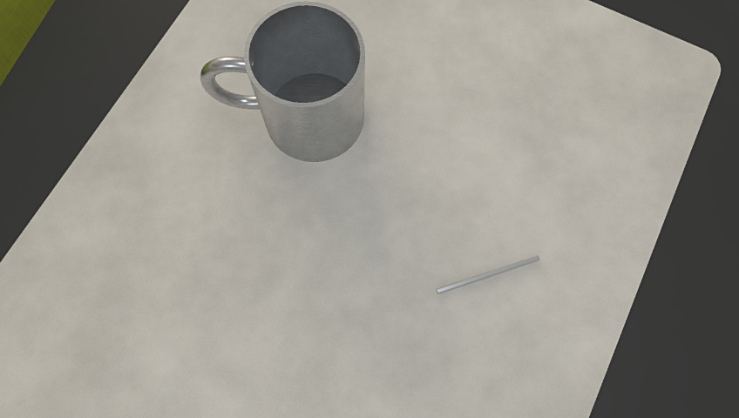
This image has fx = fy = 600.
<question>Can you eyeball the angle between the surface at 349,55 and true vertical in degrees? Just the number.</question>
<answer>0</answer>
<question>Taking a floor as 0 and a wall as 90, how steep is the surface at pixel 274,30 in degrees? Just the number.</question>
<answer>90</answer>
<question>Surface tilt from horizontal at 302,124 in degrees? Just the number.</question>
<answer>90</answer>
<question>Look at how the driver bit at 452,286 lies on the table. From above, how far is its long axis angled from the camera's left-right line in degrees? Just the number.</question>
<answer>19</answer>
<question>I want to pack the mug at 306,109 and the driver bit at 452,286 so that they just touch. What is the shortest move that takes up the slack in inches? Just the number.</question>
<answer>5</answer>
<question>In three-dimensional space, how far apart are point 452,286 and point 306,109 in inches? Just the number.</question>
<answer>6</answer>
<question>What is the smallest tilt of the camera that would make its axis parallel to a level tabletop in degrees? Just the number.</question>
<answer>73</answer>
